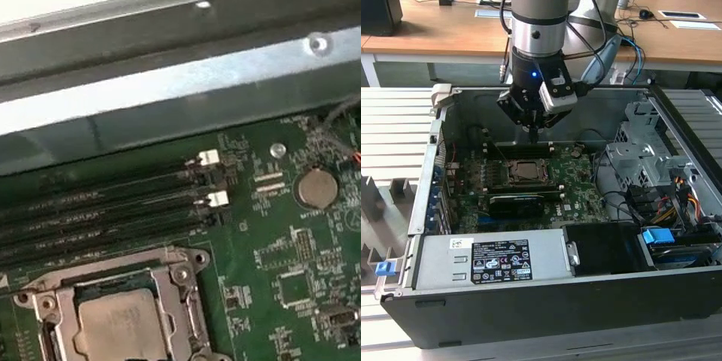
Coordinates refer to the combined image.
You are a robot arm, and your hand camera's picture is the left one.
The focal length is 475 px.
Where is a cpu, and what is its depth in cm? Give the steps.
Pixel: (123, 329)
Endpoints: (75, 348), (160, 327)
Size in pixels = √((160 − 75)² + (348 − 327)²) = 88 px
Physical size ≈ 4.4 cm
Distance from the camera = focal length × physical size / size in pixels = 475 × 4.4 / 88 = 23.8 cm
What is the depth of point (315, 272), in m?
0.246
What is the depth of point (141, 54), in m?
0.098
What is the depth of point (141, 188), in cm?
24.3
